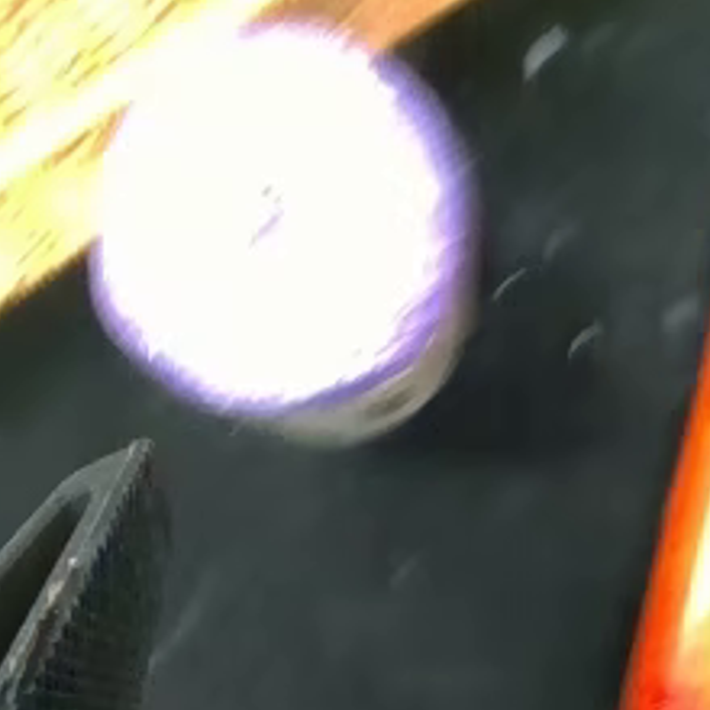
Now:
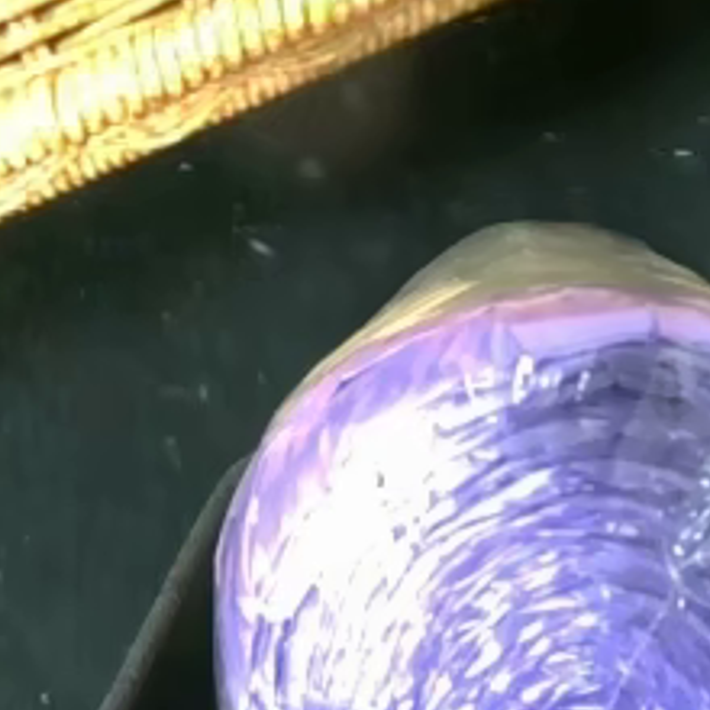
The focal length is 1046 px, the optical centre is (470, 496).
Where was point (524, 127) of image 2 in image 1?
hidden
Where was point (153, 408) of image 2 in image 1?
[129, 421]
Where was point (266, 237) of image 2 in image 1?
hidden
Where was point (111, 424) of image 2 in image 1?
[101, 439]
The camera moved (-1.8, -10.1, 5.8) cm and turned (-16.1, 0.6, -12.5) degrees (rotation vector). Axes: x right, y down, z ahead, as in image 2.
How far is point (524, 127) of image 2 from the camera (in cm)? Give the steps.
In image 1: hidden, so can't triangulate
Depth by eye ~ 19.4 cm
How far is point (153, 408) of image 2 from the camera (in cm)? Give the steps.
In image 1: (129, 421)
Lens distortion: small
With the camera's turn undone = (129, 421) rotated by (16.1, -0.6, 12.5) degrees = (151, 31)
Parallax in y = 31 - 408 = -377 px
Pixels from centre = 31 - 496 = -465 px
Depth = (focal length * move down - pixels from centre * move ahead) / parallax = (1046 * (-10.1) - (-465) * 5.8) / (-377) = (-10564.6 - (-2697)) / (-377) = -7867.6 / (-377) = 20.9 cm
